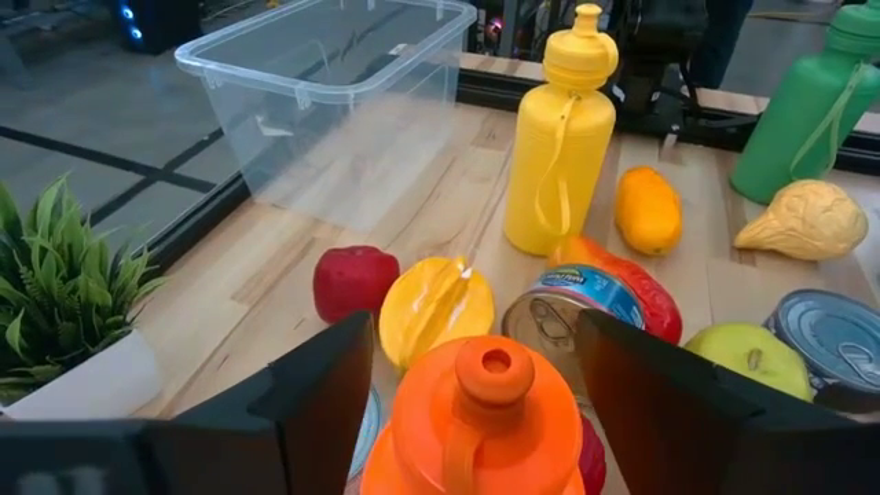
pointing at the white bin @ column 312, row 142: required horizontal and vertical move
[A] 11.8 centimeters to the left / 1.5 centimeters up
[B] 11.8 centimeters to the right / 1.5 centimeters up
A
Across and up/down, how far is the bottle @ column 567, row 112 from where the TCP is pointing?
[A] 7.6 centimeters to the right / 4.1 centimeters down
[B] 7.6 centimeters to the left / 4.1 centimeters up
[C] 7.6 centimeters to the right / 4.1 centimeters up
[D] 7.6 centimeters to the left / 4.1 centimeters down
C
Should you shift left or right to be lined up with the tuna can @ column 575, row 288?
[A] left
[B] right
B
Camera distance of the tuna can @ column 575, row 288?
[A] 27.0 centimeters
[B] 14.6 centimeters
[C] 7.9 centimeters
A
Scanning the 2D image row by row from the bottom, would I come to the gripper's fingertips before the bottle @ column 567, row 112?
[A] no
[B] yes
B
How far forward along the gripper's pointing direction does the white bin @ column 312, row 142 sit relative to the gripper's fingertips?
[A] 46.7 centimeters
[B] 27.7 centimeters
B
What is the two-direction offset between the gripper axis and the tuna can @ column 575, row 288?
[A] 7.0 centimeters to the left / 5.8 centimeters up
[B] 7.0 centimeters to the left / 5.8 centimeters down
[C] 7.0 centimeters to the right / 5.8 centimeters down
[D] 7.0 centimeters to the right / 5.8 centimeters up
C
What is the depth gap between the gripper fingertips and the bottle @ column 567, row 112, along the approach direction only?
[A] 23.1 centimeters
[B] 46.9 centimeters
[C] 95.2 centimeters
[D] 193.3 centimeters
A
